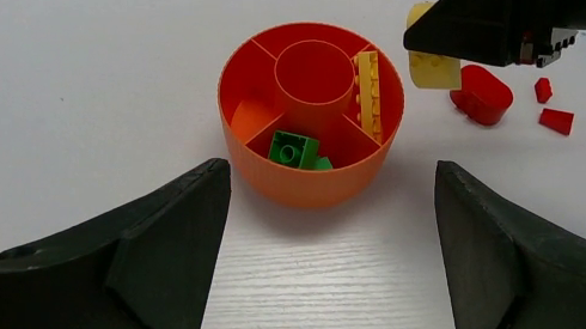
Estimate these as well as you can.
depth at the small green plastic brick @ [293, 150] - 35.8 centimeters
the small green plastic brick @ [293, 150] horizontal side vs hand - left
